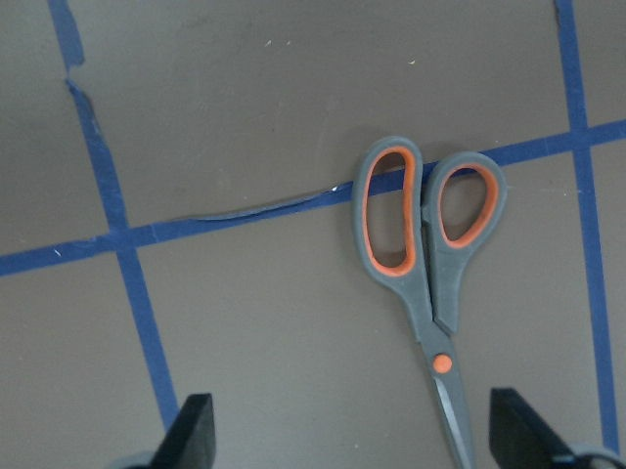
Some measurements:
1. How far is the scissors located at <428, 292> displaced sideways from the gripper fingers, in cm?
4.7 to the right
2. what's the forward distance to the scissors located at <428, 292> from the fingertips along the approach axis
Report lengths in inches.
3.2
